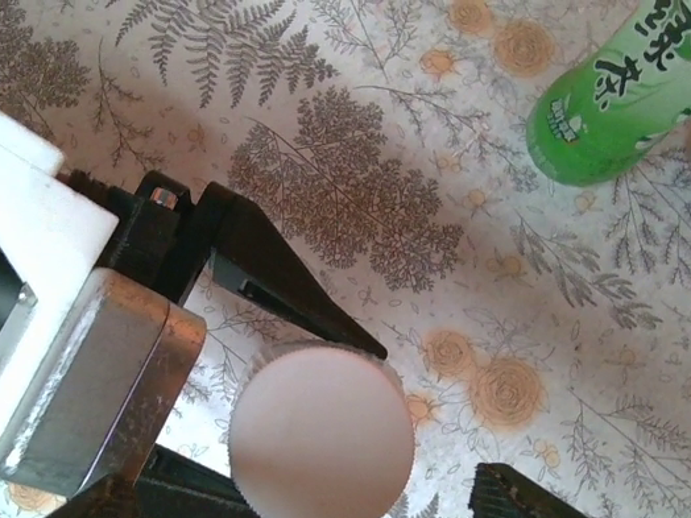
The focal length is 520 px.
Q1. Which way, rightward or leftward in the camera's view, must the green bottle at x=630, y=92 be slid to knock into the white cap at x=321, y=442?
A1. leftward

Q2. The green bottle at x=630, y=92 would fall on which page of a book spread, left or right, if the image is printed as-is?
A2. right

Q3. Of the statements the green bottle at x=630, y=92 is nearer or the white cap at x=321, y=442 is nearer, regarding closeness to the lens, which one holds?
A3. the white cap is nearer

